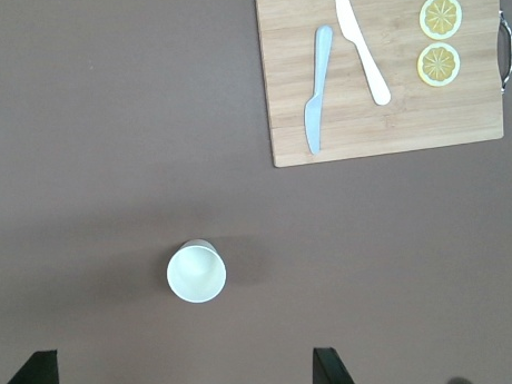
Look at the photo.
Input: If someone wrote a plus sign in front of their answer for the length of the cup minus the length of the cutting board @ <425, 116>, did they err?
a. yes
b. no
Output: a
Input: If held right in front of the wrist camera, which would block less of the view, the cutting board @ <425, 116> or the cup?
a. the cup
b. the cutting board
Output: a
